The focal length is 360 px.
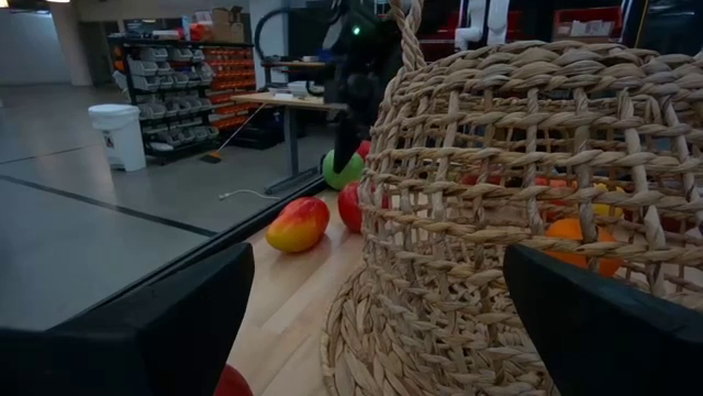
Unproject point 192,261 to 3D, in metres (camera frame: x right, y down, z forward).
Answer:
(-0.195, 0.073, 0.427)

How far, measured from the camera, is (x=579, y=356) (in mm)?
78

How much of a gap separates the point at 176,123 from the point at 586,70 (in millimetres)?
3807

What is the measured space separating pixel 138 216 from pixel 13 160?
6.148ft

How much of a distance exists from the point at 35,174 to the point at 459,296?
151.50 inches

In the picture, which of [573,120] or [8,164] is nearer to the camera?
[573,120]

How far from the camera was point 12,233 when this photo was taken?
2.09m

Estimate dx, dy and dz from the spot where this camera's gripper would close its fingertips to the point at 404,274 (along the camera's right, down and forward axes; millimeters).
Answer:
(17, 21, 84)

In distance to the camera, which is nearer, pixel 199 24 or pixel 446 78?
pixel 446 78

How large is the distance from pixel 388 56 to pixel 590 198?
392 millimetres

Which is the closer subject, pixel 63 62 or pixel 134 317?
pixel 134 317

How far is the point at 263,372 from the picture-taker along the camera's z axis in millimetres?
287

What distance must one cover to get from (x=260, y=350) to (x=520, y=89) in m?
0.28

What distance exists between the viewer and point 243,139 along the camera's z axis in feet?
12.70

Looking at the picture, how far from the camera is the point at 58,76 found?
5.06 meters

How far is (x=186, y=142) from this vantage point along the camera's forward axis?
11.460 ft

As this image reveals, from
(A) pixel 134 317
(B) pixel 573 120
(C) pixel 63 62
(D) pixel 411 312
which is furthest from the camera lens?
(C) pixel 63 62

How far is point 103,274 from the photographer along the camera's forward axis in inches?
69.57

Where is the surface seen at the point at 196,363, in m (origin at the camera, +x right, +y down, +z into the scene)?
(-0.033, 0.034, 0.074)

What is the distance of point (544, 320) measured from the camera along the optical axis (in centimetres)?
8.9

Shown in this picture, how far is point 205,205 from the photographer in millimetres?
2533

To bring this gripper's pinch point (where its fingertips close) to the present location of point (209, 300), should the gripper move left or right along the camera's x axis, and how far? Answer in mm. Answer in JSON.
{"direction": "left", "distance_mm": 42}

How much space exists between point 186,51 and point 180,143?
0.89 m

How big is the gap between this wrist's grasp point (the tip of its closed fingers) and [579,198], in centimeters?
8.8

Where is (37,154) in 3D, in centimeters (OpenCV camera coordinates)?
(-294.7, -42.9, 327.3)

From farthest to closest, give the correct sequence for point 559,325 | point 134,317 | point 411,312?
point 411,312, point 559,325, point 134,317

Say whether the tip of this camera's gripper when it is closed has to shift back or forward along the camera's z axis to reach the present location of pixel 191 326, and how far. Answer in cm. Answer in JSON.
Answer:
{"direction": "back", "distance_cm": 3.8}
